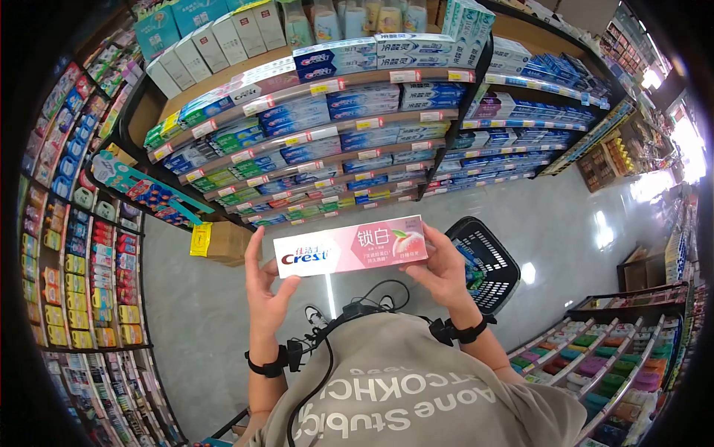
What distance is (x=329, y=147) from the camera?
850 millimetres

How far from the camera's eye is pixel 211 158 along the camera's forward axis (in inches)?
26.67

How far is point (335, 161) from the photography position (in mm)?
1012

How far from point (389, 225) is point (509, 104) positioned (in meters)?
0.925

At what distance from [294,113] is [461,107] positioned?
0.601m

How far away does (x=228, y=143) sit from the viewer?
0.649m

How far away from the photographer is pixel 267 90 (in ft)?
1.651

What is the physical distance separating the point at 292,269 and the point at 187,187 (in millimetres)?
909

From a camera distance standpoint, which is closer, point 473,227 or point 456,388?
point 456,388

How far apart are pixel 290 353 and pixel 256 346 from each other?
70 millimetres

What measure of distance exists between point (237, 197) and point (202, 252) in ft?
1.492

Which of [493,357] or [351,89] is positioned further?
[351,89]

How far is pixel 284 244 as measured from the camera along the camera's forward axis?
0.300 metres

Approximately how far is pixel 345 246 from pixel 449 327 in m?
0.264

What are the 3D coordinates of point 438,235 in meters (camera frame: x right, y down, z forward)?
(0.099, 0.010, 0.303)

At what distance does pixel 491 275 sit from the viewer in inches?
52.07

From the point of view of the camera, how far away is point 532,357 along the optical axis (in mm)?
1048

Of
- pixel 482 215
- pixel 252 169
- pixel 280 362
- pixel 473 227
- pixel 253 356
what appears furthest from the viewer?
pixel 482 215

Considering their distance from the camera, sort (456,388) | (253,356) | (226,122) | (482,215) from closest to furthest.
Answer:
(456,388) < (253,356) < (226,122) < (482,215)

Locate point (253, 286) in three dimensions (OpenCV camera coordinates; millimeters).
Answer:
(-162, 84, 296)

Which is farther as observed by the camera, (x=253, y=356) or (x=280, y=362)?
(x=280, y=362)

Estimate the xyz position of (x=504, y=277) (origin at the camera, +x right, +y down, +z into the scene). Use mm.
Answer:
(833, 298, 1170)

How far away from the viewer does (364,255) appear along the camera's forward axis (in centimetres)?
28.9
